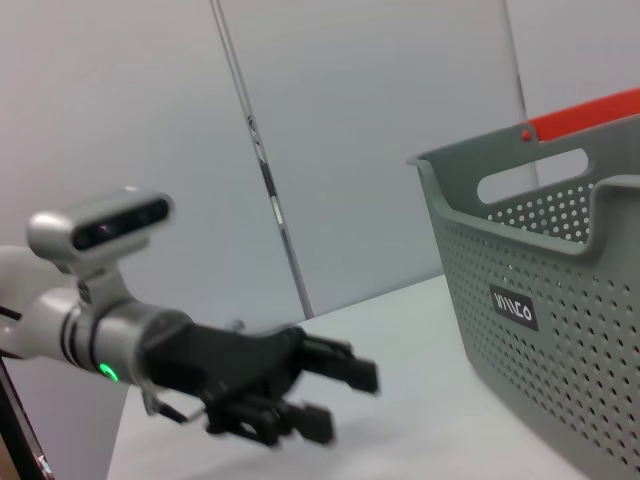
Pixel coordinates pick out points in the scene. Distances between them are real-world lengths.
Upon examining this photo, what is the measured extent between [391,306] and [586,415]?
0.421m

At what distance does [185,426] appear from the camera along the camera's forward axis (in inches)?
23.51

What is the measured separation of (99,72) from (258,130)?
0.633 ft

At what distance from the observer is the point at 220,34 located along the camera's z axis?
0.721 meters

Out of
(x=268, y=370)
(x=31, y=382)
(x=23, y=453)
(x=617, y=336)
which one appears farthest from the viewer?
(x=23, y=453)

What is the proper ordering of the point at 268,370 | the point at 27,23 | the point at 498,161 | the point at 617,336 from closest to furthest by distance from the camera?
the point at 617,336 < the point at 268,370 < the point at 498,161 < the point at 27,23

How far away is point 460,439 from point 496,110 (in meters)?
0.494

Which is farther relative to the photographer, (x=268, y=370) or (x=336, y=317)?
(x=336, y=317)

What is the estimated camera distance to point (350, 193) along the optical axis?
79.2 centimetres

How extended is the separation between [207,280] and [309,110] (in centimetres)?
25.4

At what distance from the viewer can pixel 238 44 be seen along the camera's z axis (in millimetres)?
727

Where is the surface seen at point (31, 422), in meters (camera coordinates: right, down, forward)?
(-0.389, 0.239, 0.806)

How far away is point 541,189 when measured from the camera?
57.2 cm

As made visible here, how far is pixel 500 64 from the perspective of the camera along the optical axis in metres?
0.792

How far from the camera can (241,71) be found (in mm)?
735

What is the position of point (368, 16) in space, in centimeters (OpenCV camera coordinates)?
(5.1, -27.6, 74.8)

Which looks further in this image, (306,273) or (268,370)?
(306,273)

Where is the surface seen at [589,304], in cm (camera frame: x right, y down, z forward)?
(13.2, 3.2, 30.7)

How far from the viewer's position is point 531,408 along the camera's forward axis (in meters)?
0.413

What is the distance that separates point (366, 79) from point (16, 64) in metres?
0.408

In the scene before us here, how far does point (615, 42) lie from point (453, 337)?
0.470 m

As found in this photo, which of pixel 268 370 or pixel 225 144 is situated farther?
pixel 225 144

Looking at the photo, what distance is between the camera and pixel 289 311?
809 millimetres
